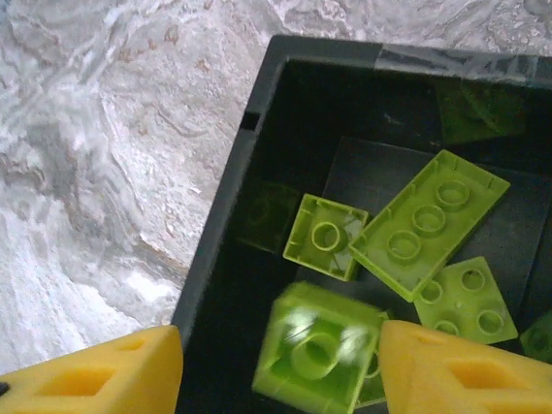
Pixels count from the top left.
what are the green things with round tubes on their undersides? Toy building bricks
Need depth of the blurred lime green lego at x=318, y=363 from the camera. 13.7 cm
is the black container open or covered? It's open at the top.
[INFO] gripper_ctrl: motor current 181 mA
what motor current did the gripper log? The log shows a motor current of 181 mA.
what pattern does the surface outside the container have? It has a grey and white marbled pattern with swirling veins.
